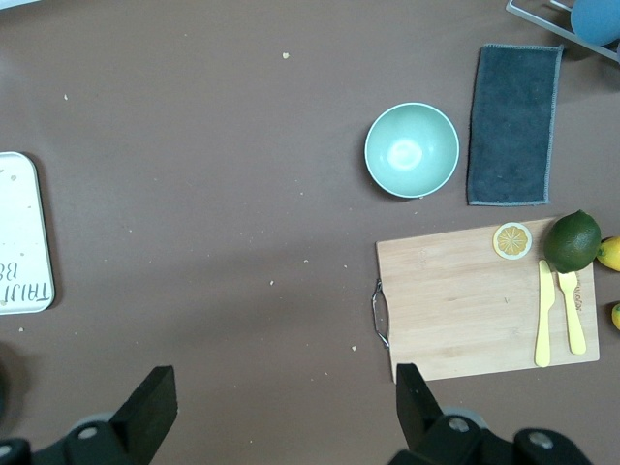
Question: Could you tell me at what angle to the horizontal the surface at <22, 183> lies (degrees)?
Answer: 3 degrees

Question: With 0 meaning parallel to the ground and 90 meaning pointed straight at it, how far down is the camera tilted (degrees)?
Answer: 84 degrees

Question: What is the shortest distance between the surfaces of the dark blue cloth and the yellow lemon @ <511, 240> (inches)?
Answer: 1 inch

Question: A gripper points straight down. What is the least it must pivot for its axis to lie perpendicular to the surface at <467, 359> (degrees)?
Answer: 1 degree

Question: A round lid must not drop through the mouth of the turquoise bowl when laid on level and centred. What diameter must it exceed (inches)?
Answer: 5 inches

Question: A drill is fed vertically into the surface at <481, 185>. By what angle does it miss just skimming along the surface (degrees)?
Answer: 90 degrees

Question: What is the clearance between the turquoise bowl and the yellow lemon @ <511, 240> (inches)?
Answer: 5 inches

